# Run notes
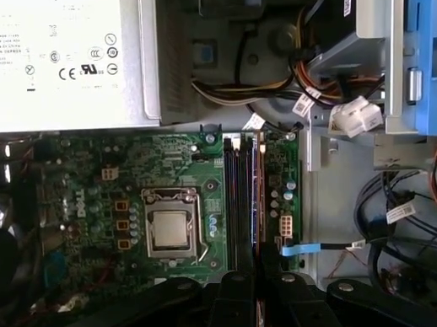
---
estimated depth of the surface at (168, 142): 12.0 in
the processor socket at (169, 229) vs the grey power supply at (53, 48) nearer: The grey power supply
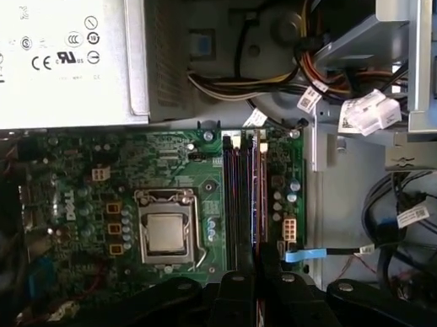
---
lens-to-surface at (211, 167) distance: 11.2 in
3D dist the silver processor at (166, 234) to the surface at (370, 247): 6.7 in
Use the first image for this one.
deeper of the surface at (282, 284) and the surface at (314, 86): The surface at (314, 86)
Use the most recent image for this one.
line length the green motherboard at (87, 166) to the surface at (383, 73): 10.3 in
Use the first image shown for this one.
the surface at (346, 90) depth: 10.8 in
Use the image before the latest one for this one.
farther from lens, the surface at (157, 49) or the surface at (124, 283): The surface at (124, 283)
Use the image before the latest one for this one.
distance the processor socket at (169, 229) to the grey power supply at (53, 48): 7.7 in
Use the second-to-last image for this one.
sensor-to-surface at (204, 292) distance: 4.4 in
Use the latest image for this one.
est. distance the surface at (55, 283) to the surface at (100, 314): 10.0 in
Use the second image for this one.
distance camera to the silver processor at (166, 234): 11.4 in
